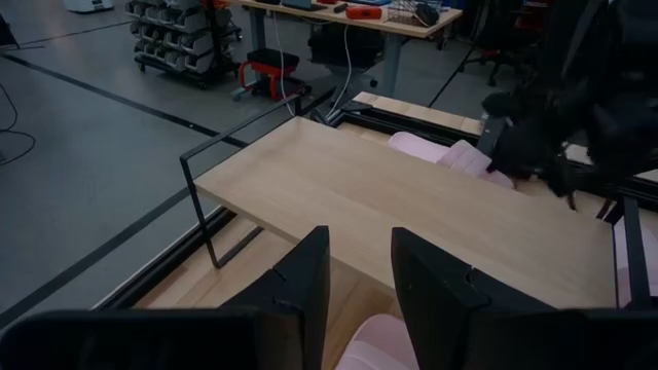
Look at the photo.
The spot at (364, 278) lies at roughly 28 cm from the camera.
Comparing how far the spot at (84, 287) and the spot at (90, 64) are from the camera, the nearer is the spot at (84, 287).
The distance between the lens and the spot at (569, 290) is 27 cm.
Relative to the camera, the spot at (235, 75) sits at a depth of 338 cm.
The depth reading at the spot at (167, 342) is 3 cm.
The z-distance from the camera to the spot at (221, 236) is 51 cm.
